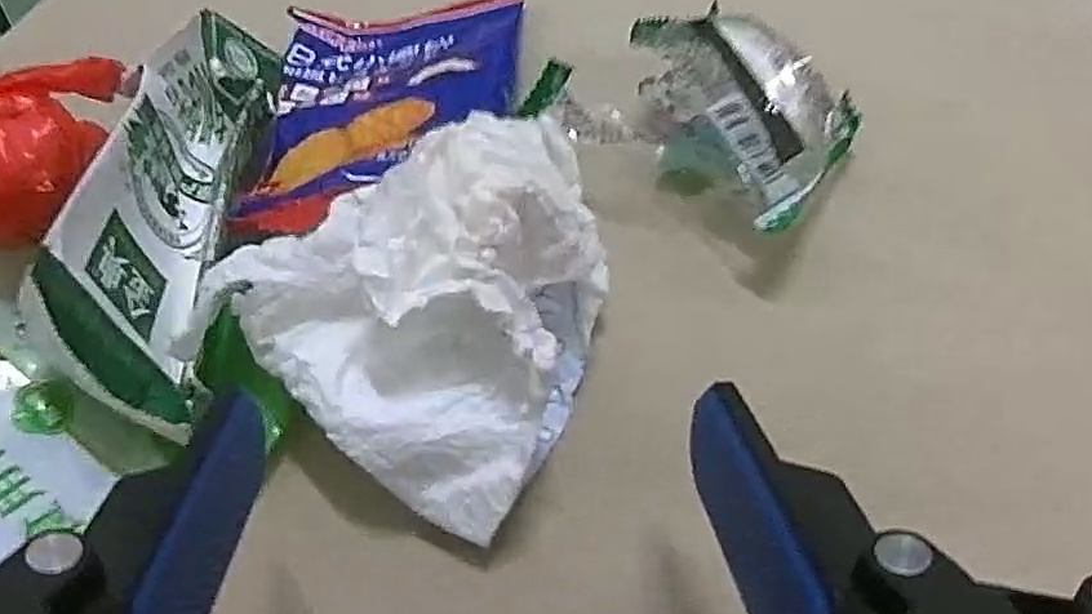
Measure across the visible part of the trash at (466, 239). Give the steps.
Physical span ~ 7.9 cm
Edges: (329, 436), (550, 119)
Apparent span = sqrt((550 - 329)**2 + (436 - 119)**2) = 386 px
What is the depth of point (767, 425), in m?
0.156
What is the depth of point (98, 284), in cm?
16.7
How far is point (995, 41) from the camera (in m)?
0.229
